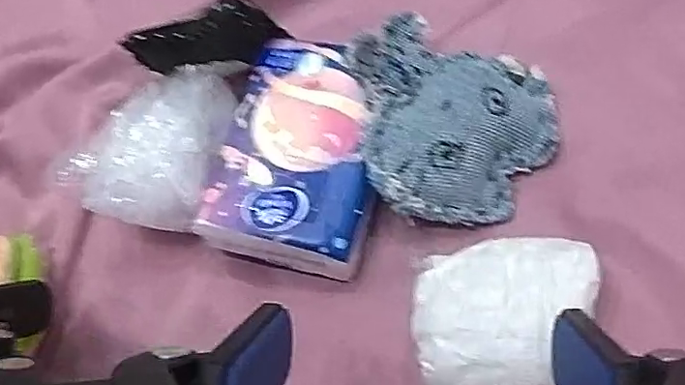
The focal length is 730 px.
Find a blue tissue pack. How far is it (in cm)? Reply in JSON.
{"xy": [290, 196], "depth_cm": 21.9}
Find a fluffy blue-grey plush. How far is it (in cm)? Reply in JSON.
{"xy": [457, 123], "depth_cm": 22.0}
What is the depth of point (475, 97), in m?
0.224
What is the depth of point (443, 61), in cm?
23.5
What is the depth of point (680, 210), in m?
0.203
